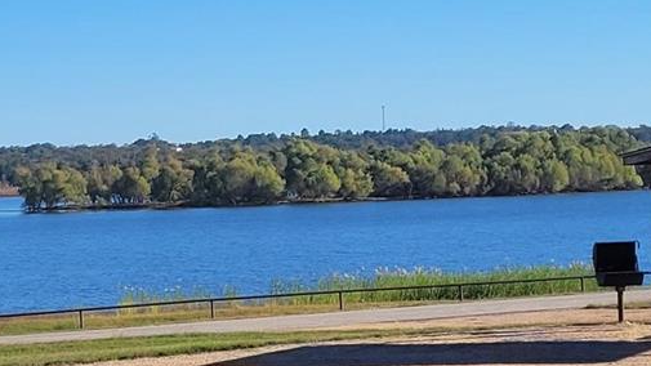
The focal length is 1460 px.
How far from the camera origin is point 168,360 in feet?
63.2

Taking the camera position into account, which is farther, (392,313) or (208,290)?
(208,290)

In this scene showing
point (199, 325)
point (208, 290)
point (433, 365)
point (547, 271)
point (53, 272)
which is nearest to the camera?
point (433, 365)

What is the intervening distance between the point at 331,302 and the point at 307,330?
10500mm

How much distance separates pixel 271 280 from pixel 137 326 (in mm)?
24826

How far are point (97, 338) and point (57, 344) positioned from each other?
5.38 feet

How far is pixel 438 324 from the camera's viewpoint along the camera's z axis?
24.3m

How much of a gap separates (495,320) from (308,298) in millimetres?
12306

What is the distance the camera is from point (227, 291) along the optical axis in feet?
147

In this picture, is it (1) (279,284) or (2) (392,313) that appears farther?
(1) (279,284)

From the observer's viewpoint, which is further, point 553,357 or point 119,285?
point 119,285

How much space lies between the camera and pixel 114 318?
31414 mm

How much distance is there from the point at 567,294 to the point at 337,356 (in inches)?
629

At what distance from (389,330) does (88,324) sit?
9577 mm

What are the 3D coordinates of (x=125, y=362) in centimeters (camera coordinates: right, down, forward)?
(-261, 235, 1934)

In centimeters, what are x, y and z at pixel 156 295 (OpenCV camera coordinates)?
(-521, 349, 4561)

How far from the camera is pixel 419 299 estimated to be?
3491 centimetres

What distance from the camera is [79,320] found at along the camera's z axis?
1212 inches

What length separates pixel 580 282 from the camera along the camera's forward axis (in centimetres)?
3477

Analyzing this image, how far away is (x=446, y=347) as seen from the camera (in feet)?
62.1

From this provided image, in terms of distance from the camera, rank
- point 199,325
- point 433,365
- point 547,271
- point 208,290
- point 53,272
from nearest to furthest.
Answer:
point 433,365, point 199,325, point 547,271, point 208,290, point 53,272

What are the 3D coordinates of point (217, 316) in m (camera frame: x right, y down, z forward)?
(-2.27, 2.80, 30.89)

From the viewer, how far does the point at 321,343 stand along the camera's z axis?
20.5 metres
